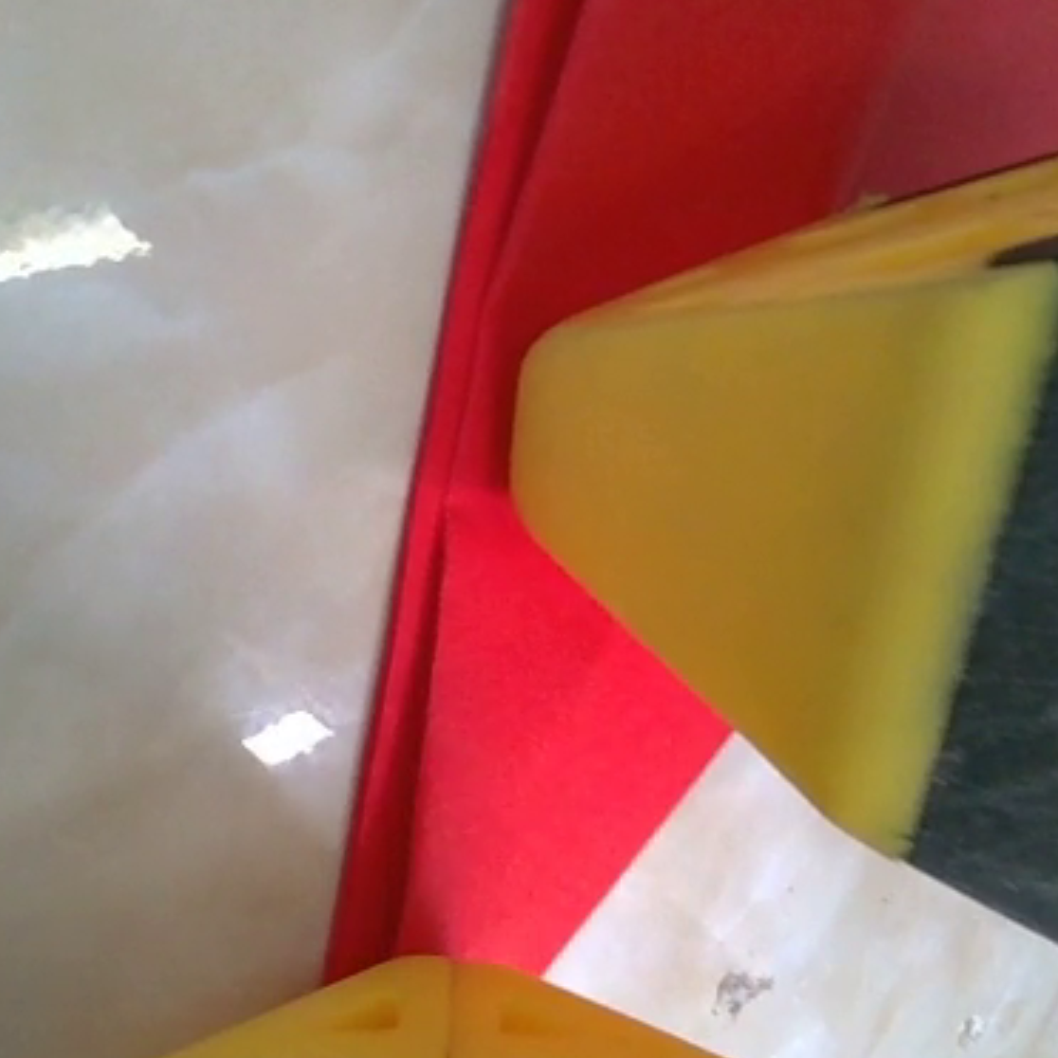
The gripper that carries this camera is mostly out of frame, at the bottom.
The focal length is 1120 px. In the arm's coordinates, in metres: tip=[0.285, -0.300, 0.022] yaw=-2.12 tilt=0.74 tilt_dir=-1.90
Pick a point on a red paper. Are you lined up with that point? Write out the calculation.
Red paper: pixel (709, 81)
Going straight down, the gripper lands at: (400, 980)
Gap right in the image ≈ 0.032 m
Gap up in the image ≈ 0.076 m
Image right, in the arm's axes = (cos(yaw), sin(yaw)) = (cos(-2.12), sin(-2.12)) = (-0.522, -0.853)
Image up, in the arm's axes = (-sin(yaw), cos(yaw)) = (0.853, -0.522)
Move = gap right * image right + gap up * image up = 0.032 * (-0.522, -0.853) + 0.076 * (0.853, -0.522) = (0.048, -0.067) m
Target = tip + move = (0.285, -0.300) + (0.048, -0.067) = (0.333, -0.367) m
Length of the move = sqrt(0.048^2 + (-0.067)^2) = 0.082 m
Lined up (within 0.02 m)? 0.082 >= 0.02, so no
